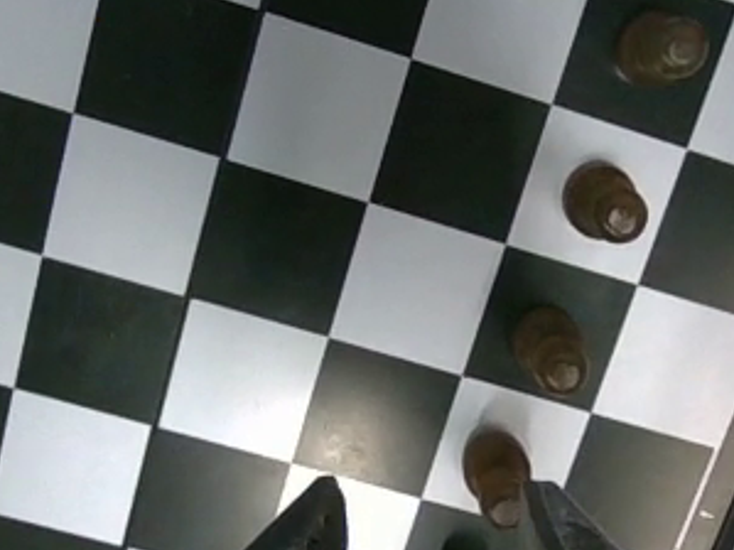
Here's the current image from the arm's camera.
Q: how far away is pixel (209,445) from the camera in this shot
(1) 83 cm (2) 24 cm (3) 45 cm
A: (2) 24 cm
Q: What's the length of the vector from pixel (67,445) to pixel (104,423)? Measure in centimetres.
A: 1 cm
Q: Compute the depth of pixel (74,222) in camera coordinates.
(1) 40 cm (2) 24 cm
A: (2) 24 cm
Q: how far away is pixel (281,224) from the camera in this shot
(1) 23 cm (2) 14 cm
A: (1) 23 cm
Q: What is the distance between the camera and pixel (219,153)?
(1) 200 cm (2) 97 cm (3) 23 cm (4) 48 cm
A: (3) 23 cm
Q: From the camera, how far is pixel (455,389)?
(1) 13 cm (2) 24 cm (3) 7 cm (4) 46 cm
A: (2) 24 cm
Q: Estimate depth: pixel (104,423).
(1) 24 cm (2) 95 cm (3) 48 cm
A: (1) 24 cm
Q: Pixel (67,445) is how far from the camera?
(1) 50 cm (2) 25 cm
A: (2) 25 cm
